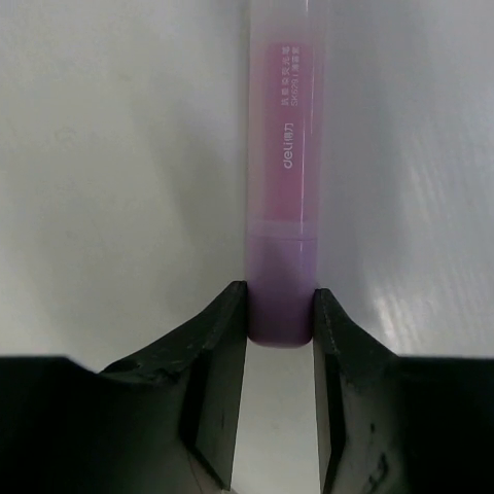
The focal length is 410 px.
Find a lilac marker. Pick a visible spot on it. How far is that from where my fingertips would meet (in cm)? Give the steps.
Where the fingertips would meet: at (280, 296), depth ≈ 14.9 cm
Lilac marker: at (287, 40), depth ≈ 12.1 cm
Forward = object depth - fingertip depth = 12.1 - 14.9 = -2.8 cm
Right of the fingertips ≈ 0.3 cm
Down from the fingertips ≈ -8.0 cm
Straight-line distance = √(forward² + right² + down²) = √((-2.8)² + 0.3² + (-8.0)²) = 8.5 cm
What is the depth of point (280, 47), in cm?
12.2
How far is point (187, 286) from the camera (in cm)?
15.7
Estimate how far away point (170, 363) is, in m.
0.08
